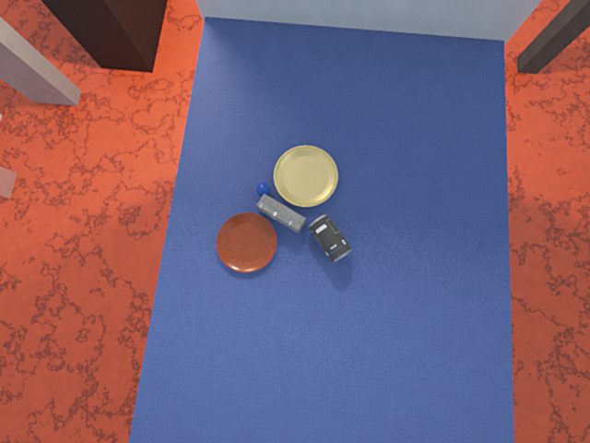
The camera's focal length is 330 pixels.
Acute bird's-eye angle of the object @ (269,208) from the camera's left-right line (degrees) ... 31 degrees
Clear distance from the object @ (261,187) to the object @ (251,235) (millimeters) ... 52 millimeters
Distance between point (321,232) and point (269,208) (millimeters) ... 156 millimeters
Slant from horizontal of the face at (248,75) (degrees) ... 0 degrees
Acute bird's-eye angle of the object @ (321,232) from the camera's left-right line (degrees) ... 56 degrees
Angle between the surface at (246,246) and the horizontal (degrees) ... 0 degrees
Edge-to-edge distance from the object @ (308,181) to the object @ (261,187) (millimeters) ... 17 millimeters
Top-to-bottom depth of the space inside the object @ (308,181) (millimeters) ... 16 millimeters
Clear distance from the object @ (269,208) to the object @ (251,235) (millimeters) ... 13 millimeters
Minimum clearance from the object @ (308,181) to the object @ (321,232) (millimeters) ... 39 millimeters
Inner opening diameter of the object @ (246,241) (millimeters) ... 166 millimeters
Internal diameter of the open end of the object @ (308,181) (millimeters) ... 178 millimeters
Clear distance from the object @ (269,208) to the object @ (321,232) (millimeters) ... 17 millimeters
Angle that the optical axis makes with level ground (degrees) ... 79 degrees
